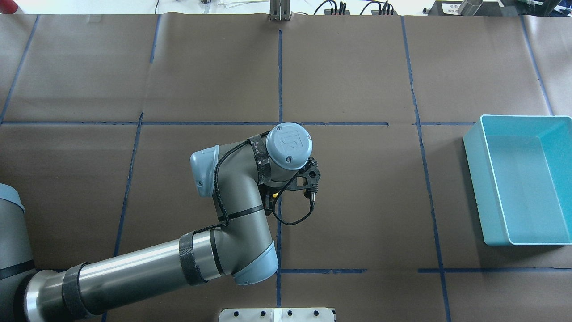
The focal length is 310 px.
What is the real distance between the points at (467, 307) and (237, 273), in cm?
58.6
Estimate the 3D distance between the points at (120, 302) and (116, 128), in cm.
58.1
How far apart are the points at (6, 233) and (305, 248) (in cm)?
56.9
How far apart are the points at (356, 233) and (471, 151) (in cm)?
38.3
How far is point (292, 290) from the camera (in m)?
0.741
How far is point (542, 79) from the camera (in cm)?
96.0
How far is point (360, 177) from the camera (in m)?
0.846
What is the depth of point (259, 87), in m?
0.941
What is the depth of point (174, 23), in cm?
101.9
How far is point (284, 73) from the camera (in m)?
0.964
